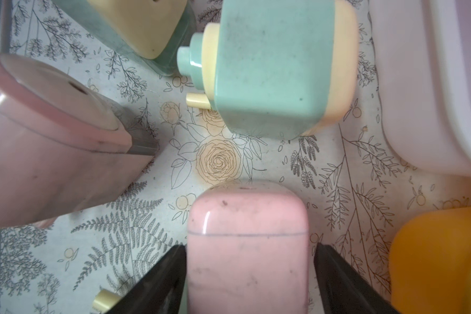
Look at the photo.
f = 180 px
If the end effector wanted to touch the pale pink plastic pencil sharpener at (247, 219), how should it shift along each of its own axes? -> left by 0 cm, then up by 4 cm, then back by 1 cm
